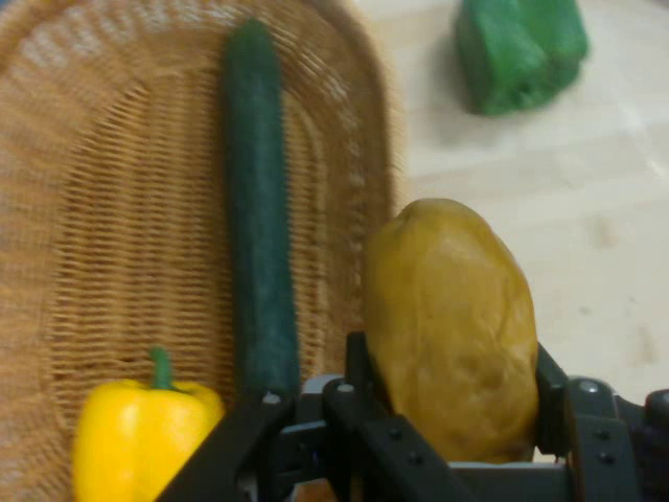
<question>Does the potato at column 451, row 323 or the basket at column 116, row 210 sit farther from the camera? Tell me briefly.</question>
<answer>I'd go with the basket.</answer>
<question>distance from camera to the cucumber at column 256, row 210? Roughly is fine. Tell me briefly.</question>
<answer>Approximately 0.35 m.</answer>
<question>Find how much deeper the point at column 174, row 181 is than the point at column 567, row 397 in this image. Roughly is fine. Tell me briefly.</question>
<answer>Just about 0.27 m.</answer>
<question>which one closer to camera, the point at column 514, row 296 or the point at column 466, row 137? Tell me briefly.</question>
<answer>It's the point at column 514, row 296.</answer>
